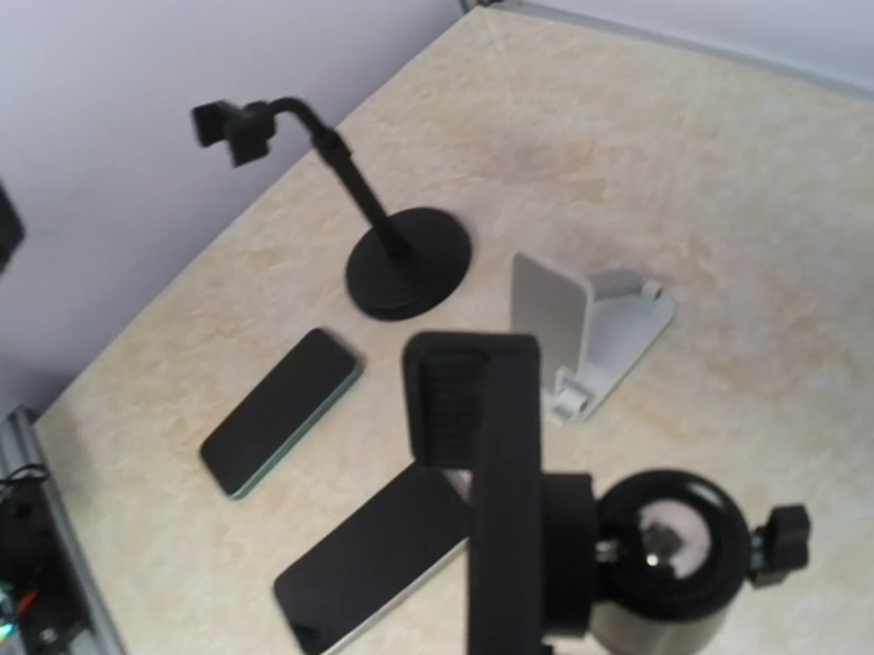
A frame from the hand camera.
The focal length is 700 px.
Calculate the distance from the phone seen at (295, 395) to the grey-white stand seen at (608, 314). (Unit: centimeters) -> About 24.7 centimeters, straight-line.
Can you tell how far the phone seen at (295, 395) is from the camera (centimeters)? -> Around 54.2 centimeters.
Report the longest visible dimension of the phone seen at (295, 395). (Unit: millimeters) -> Estimated 145 millimeters.
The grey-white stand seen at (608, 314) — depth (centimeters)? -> Around 47.9 centimeters.
